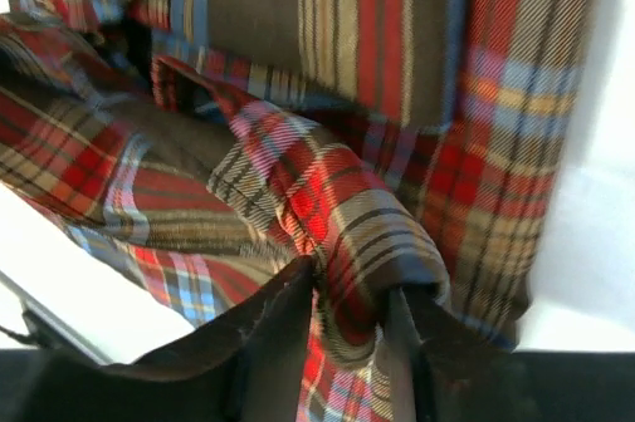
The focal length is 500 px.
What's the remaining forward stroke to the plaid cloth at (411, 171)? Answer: The plaid cloth at (411, 171): 0.034 m.
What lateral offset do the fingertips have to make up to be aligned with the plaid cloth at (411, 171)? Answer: Around 0.021 m right.
